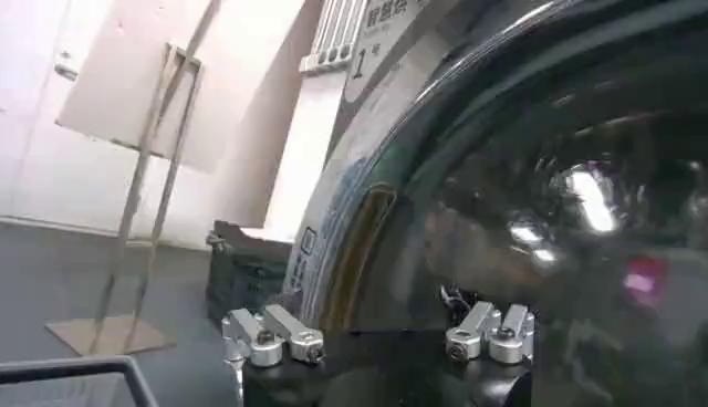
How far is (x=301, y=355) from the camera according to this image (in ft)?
0.42

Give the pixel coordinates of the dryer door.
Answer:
(575, 209)
